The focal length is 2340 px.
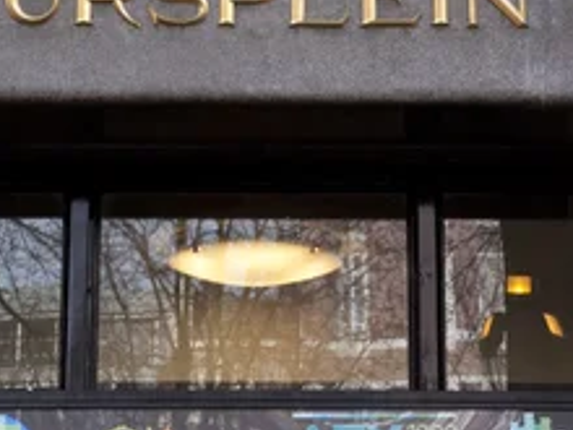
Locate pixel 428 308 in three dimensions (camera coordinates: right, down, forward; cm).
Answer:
(78, 51, 1282)

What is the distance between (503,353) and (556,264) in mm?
615

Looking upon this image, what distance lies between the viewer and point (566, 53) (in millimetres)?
12170

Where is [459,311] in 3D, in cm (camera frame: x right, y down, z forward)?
(95, 53, 1286)

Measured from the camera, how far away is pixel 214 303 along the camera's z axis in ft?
42.5

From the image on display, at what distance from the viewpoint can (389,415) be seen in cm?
1233

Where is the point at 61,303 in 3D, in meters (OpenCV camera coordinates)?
(-1.23, 0.49, 12.83)

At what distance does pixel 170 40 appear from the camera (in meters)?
12.2

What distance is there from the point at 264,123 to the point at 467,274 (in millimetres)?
1445

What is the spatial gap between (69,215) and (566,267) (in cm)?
278

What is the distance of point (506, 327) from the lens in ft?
42.2

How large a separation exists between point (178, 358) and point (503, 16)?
8.40ft

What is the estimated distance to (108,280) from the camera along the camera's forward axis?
508 inches

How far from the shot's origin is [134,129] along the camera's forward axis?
12.7m

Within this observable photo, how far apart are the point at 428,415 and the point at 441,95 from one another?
168 centimetres

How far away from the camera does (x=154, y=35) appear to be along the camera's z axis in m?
12.2

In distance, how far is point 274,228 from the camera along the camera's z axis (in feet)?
43.1

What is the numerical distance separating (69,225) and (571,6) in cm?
302
